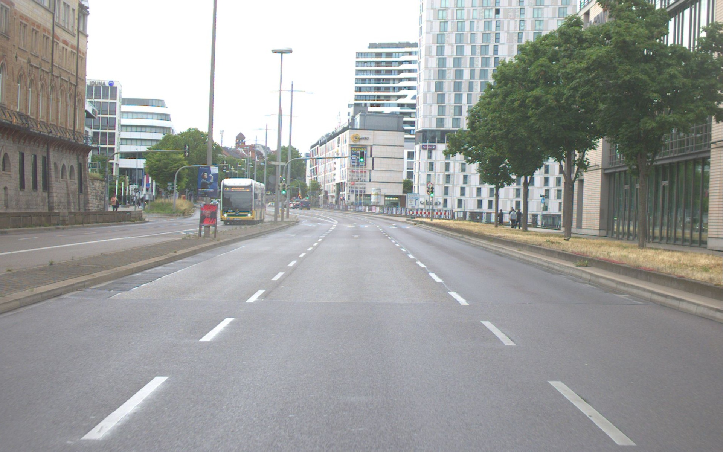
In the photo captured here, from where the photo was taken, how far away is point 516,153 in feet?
249

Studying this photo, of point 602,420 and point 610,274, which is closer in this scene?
point 602,420

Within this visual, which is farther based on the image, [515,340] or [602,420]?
[515,340]

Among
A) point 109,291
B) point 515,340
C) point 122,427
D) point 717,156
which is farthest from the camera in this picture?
point 717,156

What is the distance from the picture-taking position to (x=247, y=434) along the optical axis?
8577 millimetres

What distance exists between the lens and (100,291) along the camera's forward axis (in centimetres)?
2189

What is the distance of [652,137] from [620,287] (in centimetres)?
1820

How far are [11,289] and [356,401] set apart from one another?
10.9m

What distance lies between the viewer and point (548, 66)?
55.4 m

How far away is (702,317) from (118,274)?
1179cm

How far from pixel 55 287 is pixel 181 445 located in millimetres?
12966

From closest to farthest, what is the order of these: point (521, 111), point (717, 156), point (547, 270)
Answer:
point (547, 270) < point (717, 156) < point (521, 111)

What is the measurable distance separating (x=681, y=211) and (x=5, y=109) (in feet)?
122

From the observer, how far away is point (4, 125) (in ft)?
234

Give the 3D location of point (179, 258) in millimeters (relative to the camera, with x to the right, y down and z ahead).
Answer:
(-4637, 948, 33202)

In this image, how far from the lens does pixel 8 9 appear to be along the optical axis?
72183 mm

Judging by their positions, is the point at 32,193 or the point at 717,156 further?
the point at 32,193

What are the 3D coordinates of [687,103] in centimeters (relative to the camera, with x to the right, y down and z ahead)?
(1058, -378, 4152)

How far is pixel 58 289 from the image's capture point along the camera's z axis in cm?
2035

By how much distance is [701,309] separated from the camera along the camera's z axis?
19234 millimetres

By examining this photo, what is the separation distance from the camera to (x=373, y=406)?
9834 mm

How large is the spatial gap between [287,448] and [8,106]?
67.8 metres

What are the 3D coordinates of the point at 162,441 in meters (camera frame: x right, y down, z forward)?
(-1.26, 1.40, 8.26)
